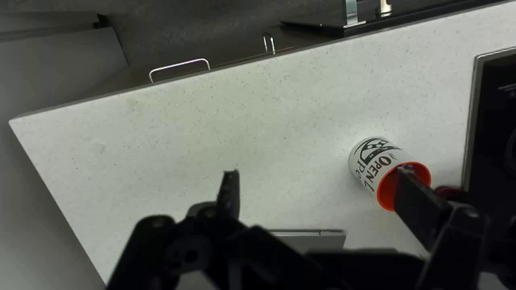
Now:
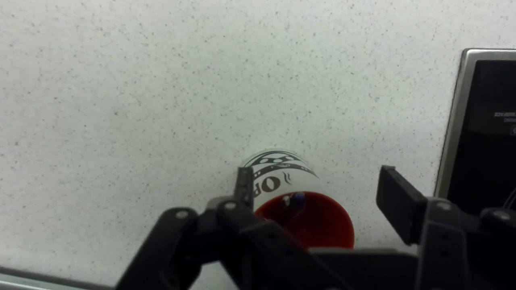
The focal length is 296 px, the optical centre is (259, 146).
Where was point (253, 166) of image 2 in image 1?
[363, 151]
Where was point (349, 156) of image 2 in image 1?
[412, 131]
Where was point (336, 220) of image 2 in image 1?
[418, 171]
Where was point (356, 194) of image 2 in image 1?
[418, 151]
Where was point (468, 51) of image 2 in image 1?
[478, 57]
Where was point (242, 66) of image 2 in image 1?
[349, 97]
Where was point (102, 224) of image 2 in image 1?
[280, 196]
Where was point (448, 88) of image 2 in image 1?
[468, 80]
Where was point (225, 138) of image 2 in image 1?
[342, 137]
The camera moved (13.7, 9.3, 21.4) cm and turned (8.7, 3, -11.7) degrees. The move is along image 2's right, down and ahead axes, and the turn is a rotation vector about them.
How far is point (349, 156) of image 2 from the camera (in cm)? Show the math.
In image 1: (412, 131)
Lens distortion: small
Without the rotation = (412, 131) rotated by (-8.7, -3, 11.7) degrees = (390, 205)
Shift in y = 205 - 156 = 49 px
Pixels from centre = 205 - 146 = 59 px
Depth = (focal length * move down - pixels from centre * move ahead) / shift = (296 * 9.3 - 59 * 21.4) / 49 = (2752.8 - 1262.6) / 49 = 1490.2 / 49 = 30.4 cm
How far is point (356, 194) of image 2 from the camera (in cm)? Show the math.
In image 1: (418, 151)
Lens distortion: small
Without the rotation = (418, 151) rotated by (-8.7, -3, 11.7) degrees = (393, 226)
Shift in x = 393 - 356 = 37 px
Pixels from centre = 393 - 259 = 134 px
Depth = (focal length * move right - pixels from centre * move ahead) / shift = (296 * 13.7 - 134 * 21.4) / 37 = (4055.2 - 2867.6) / 37 = 1187.6 / 37 = 32.1 cm
